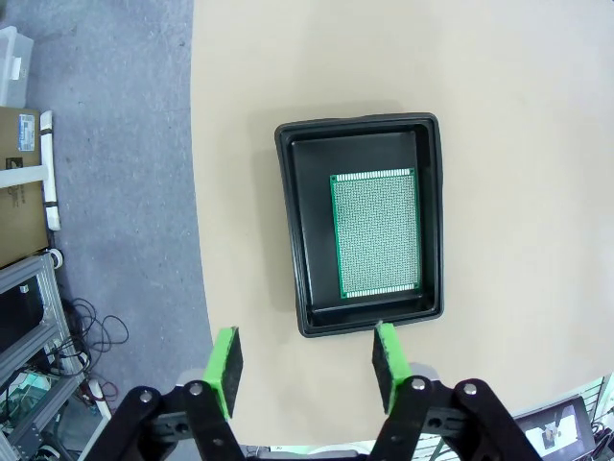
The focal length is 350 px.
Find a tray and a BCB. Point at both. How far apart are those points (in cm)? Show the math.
Tray: pixel (312, 230), depth ≈ 31.6 cm
BCB: pixel (375, 234), depth ≈ 31.9 cm
Offset in the image plane ≈ 5.9 cm
Depth offset = 31.9 - 31.6 = 0.3 cm
Straight-line distance = √(offset in the image plane² + depth offset²) = √(5.9² + 0.3²) = 5.9 cm
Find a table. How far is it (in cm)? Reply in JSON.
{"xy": [519, 144], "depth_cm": 30.5}
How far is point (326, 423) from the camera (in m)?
0.38
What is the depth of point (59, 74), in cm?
102.3
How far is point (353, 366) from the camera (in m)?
0.36
